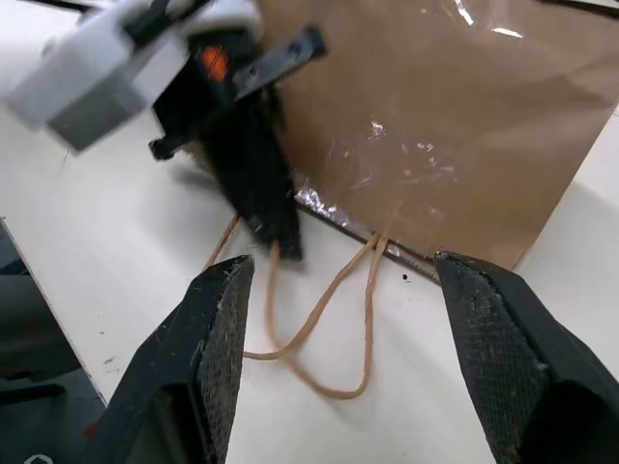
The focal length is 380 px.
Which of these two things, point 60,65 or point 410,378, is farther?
point 410,378

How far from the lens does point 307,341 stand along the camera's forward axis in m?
0.183

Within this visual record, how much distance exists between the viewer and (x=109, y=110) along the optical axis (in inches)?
4.25

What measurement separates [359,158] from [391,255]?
5.5 cm

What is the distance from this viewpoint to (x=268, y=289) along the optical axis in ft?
0.641

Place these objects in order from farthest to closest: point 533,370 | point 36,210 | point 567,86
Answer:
point 36,210 > point 567,86 > point 533,370

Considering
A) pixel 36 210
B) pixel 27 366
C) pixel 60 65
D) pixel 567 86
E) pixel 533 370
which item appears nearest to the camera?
pixel 533 370

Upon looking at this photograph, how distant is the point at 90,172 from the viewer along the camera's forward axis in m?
0.226

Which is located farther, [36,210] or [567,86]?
[36,210]

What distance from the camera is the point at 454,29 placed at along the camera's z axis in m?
0.163

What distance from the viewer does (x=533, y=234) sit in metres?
0.170

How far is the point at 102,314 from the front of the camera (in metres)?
0.188

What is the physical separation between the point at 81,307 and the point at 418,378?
168 millimetres

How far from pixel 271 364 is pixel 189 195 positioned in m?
0.106

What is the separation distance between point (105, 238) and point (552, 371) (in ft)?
0.688

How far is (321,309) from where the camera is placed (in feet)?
0.628

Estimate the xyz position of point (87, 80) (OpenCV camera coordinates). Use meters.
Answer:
(-0.058, -0.040, 0.101)

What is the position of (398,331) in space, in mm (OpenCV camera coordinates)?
(47, 49, 189)

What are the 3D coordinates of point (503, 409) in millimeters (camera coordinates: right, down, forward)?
(36, 32, 68)

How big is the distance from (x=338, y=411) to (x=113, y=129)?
5.61 inches

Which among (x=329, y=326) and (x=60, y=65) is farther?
(x=329, y=326)

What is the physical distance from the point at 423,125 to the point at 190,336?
15.7 centimetres

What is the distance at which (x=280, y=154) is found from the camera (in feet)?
0.592
